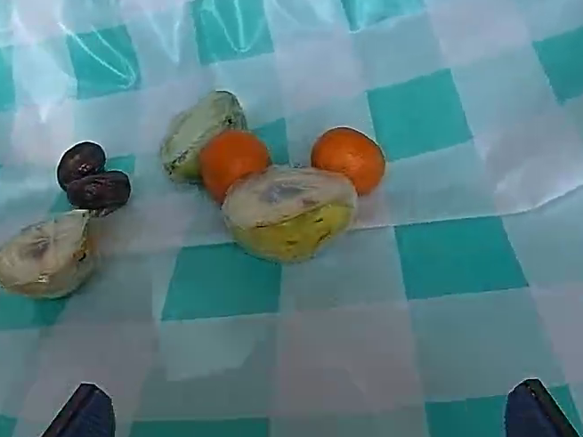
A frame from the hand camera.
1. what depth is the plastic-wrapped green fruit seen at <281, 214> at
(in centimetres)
24.4 centimetres.
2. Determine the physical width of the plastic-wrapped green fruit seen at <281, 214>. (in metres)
0.062 metres.
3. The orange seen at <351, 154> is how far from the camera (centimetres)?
28.1 centimetres.
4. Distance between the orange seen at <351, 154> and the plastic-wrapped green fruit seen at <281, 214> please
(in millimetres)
60 millimetres.
